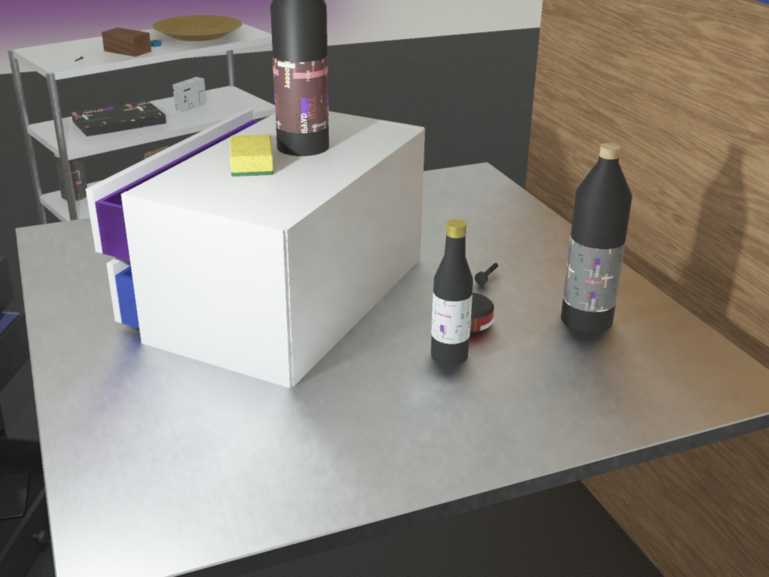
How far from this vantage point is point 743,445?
1706mm

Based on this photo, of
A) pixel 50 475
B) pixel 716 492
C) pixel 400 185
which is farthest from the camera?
pixel 716 492

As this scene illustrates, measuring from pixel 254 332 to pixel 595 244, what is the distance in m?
0.552

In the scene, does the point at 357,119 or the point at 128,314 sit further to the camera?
the point at 357,119

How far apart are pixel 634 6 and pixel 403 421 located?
38.82 inches

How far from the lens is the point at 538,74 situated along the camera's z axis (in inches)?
84.79

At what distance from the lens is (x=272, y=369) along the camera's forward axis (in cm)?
138.1

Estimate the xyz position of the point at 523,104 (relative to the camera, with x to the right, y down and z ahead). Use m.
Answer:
(0.753, -1.002, 4.990)

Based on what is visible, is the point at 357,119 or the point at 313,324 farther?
the point at 357,119

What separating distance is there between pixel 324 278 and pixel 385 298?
24.5 cm

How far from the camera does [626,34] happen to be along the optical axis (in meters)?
1.820

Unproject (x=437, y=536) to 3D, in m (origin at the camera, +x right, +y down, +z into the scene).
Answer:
(0.122, 0.572, 2.123)

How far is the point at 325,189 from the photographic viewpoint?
1386 mm

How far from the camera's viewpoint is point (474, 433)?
1290mm

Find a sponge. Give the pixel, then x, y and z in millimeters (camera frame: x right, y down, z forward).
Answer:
(251,155), at (-206, -204, 1416)

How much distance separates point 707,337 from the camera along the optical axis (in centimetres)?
152.2

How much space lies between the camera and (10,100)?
4940 millimetres

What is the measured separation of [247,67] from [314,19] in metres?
4.301
